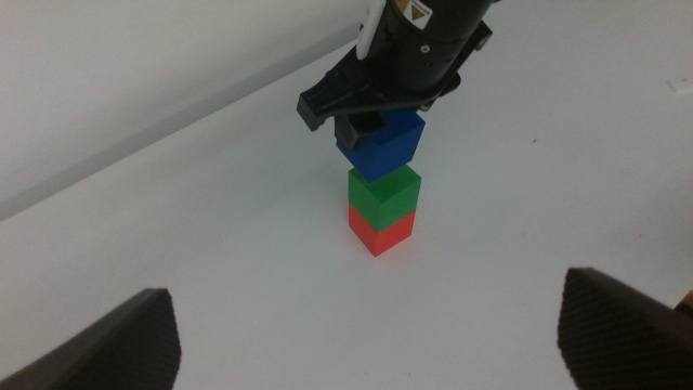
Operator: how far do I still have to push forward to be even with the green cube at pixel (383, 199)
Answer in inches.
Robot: 12.1
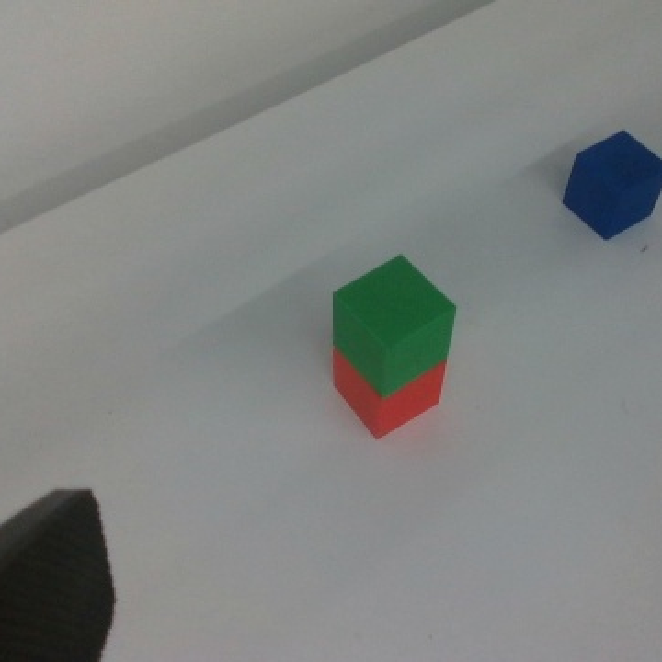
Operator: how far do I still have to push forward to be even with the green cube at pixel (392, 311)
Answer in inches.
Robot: 12.8
